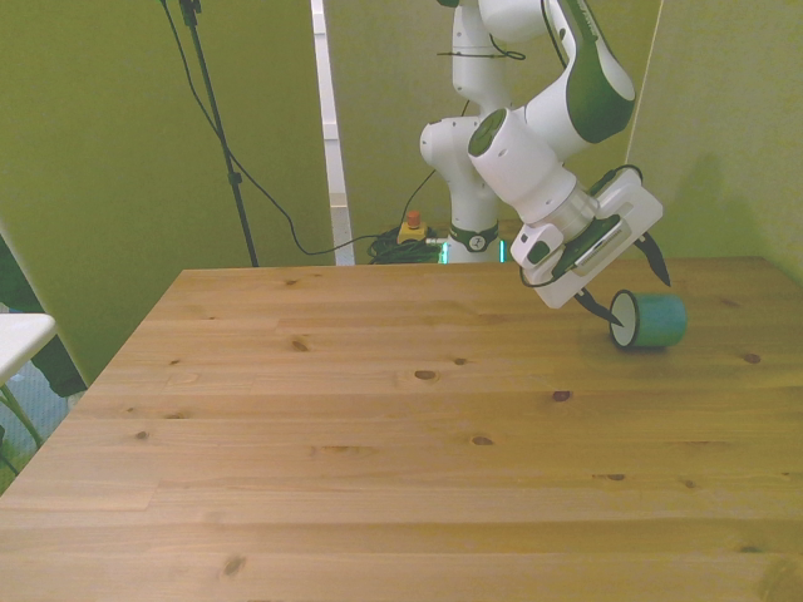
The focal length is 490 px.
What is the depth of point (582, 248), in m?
0.663
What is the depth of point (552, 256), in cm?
65.1
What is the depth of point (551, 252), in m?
0.651
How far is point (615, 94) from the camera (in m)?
0.569
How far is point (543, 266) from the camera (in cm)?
65.7
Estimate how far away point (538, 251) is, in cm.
64.3
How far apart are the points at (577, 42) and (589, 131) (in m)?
0.112
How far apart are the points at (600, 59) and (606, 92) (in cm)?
4.3
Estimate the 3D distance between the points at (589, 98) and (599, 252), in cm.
20.0
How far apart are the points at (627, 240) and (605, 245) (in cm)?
3.0
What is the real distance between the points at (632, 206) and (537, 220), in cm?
12.9
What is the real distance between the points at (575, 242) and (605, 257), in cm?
5.5
